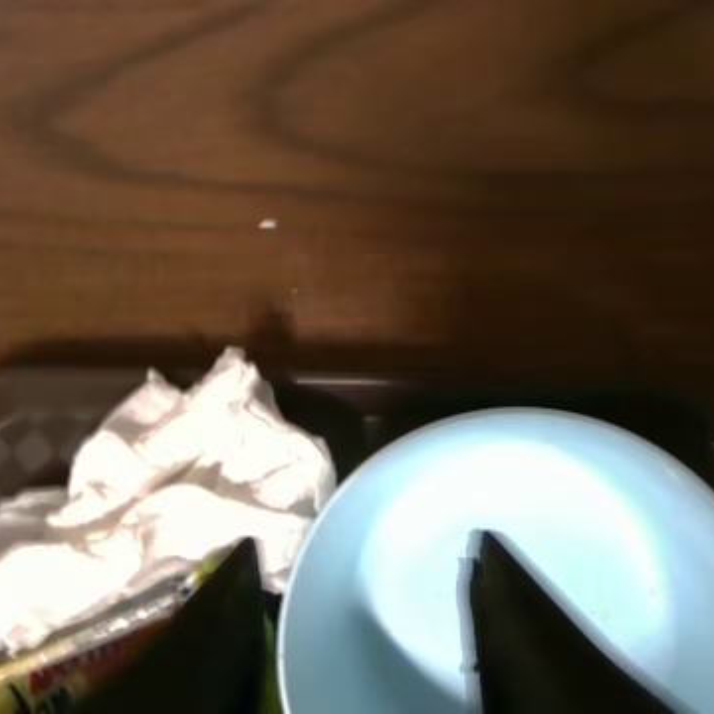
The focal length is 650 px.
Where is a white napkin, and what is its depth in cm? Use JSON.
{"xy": [199, 475], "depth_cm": 18.5}
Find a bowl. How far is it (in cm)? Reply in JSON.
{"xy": [635, 544], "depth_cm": 17.5}
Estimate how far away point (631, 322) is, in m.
0.207
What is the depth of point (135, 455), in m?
0.188
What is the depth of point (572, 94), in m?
0.221
